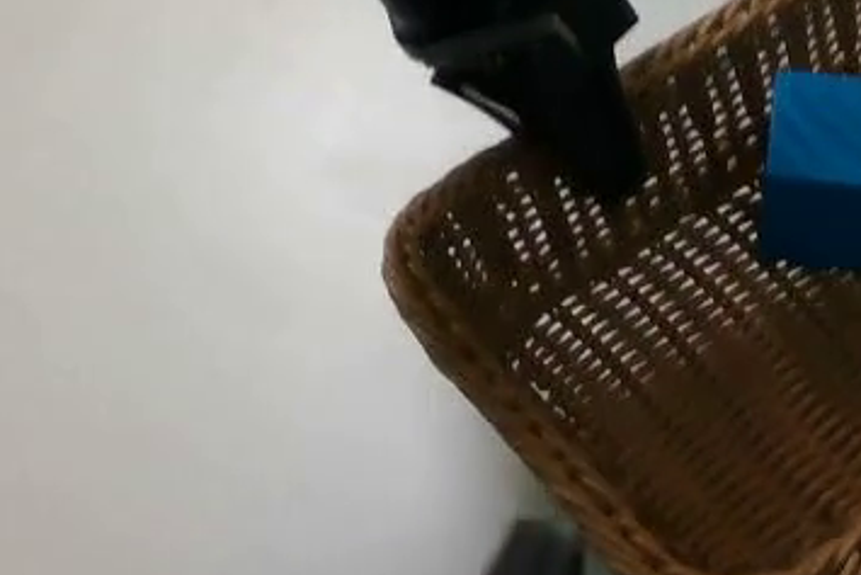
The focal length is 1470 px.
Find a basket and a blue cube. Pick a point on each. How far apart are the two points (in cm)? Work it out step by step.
Basket: pixel (757, 433), depth ≈ 55.2 cm
Blue cube: pixel (835, 183), depth ≈ 55.6 cm
Gap in the image plane ≈ 9.8 cm
Depth gap = 55.6 - 55.2 = 0.4 cm
Total distance = sqrt(gap in the image plane^2 + depth gap^2) = sqrt(9.8^2 + 0.4^2) = 9.8 cm
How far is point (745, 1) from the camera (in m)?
0.58
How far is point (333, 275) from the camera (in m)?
0.62
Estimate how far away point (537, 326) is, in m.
0.58
